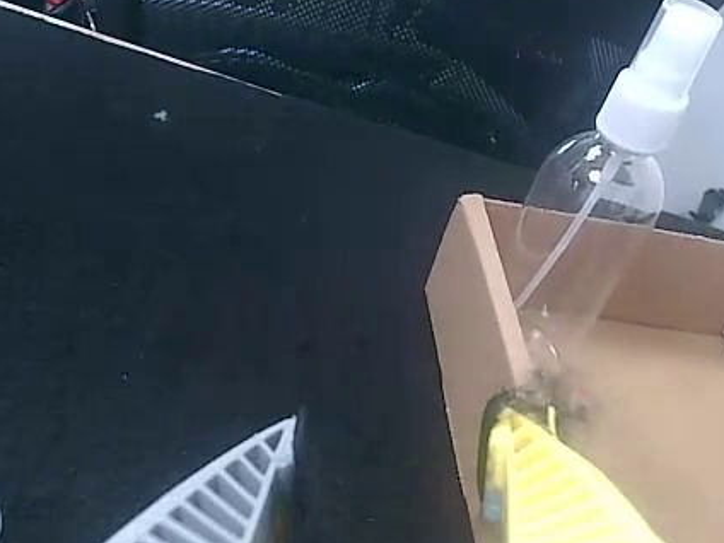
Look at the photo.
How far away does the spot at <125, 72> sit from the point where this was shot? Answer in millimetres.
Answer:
415 mm
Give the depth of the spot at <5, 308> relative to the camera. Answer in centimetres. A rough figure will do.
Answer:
28 cm
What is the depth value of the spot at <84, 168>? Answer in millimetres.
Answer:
347 mm
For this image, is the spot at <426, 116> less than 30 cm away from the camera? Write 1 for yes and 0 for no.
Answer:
0
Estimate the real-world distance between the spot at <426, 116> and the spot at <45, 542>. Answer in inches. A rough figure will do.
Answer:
21 in
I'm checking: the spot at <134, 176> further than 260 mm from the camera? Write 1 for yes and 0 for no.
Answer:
1
